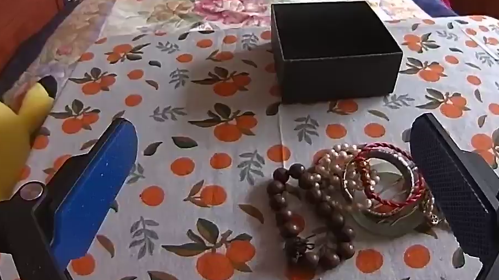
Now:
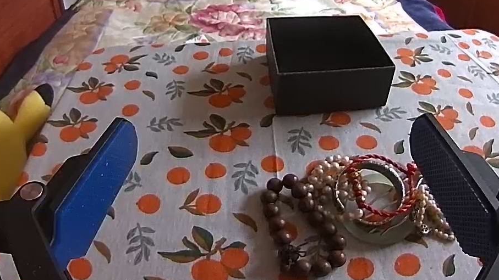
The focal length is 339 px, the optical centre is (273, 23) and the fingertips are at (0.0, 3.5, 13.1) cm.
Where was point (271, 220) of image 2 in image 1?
[278, 211]
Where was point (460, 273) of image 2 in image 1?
[470, 265]
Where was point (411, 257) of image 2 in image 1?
[420, 249]
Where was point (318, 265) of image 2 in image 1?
[326, 257]
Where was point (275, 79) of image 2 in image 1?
[281, 66]
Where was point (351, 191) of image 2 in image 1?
[359, 181]
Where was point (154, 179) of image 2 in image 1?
[158, 171]
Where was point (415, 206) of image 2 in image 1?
[424, 196]
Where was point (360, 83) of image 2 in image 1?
[367, 69]
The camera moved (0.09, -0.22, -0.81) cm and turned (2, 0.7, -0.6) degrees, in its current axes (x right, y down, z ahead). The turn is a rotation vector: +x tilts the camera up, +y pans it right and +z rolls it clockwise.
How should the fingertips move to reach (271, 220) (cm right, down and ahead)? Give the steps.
In image 1: (278, 211)
Lens distortion: too large to triangulate
Estimated depth ~ 23.3 cm
Right of the camera ~ -0.1 cm
Down from the camera ~ 15.4 cm
From the fingertips = (right, down, depth) - fingertips = (-0.1, 15.4, 23.3) - (0.0, 3.5, 13.1) = (-0.1, 11.9, 10.2) cm
If I closed now, would that point be between the fingertips? no
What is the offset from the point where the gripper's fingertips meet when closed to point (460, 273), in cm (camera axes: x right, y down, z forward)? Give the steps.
In image 1: (470, 265)
Lens distortion: too large to triangulate
Estimated depth ~ 17.7 cm
Right of the camera ~ 14.4 cm
Down from the camera ~ 19.2 cm
From the fingertips = (right, down, depth) - fingertips = (14.4, 19.2, 17.7) - (0.0, 3.5, 13.1) = (14.4, 15.7, 4.6) cm
If I closed now, would that point be between the fingertips? no
